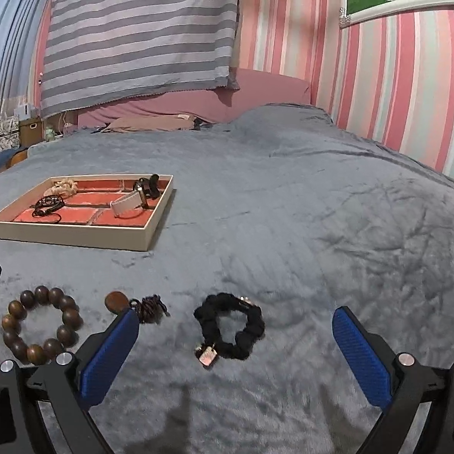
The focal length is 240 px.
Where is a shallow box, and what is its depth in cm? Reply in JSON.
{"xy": [130, 230], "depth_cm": 28.1}
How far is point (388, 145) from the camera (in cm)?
96.7
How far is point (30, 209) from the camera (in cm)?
36.5
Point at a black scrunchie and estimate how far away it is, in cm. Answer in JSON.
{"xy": [223, 303], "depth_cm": 21.8}
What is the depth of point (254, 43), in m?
1.48
